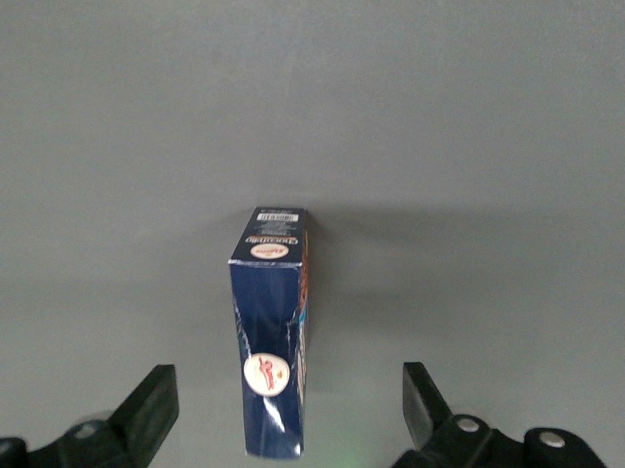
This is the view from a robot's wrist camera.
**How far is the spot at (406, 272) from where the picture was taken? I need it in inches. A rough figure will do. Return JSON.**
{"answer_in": 14}

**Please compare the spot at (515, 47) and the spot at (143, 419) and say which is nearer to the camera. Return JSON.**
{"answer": "spot at (143, 419)"}

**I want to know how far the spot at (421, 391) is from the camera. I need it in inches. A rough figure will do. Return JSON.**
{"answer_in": 5}

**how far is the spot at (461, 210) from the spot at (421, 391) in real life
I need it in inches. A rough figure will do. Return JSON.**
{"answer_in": 10}

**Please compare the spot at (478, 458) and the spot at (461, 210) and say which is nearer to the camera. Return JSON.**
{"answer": "spot at (478, 458)"}

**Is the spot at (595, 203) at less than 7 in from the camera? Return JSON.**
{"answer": false}

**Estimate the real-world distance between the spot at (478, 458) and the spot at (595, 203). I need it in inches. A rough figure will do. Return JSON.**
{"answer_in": 13}

